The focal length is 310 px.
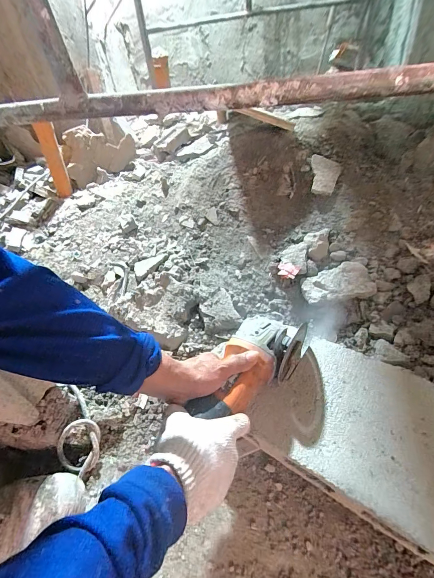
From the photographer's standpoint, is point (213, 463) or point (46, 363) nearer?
point (46, 363)

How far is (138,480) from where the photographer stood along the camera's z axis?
0.889 feet

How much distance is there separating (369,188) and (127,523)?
828mm

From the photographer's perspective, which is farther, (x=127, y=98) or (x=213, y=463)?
(x=127, y=98)

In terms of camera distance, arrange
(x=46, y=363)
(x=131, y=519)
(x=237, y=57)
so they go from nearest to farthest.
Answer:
(x=131, y=519) < (x=46, y=363) < (x=237, y=57)

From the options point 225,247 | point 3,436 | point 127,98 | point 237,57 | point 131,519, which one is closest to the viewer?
point 131,519

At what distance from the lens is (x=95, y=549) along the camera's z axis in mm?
216

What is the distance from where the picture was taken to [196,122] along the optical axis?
202.9 centimetres

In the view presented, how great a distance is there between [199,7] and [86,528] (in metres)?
2.868

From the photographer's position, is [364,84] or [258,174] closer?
[364,84]

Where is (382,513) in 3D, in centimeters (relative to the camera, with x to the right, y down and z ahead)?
(19.4, 26.4, 36.2)

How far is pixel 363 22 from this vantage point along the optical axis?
176.7 centimetres

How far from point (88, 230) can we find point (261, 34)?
2.040 meters

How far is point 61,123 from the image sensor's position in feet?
4.458

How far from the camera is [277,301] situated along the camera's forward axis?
726 mm

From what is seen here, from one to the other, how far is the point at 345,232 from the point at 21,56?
63.91 inches

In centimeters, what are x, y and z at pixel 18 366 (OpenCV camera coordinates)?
(-17.9, 7.0, 27.9)

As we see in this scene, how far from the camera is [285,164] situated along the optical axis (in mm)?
841

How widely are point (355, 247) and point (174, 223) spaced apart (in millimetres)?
508

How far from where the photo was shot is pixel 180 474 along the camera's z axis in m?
0.286

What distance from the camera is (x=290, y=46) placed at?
2.209 metres

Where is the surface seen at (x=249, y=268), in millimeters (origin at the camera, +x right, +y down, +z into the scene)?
(83, -52, 785)

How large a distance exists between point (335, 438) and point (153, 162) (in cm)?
135.6
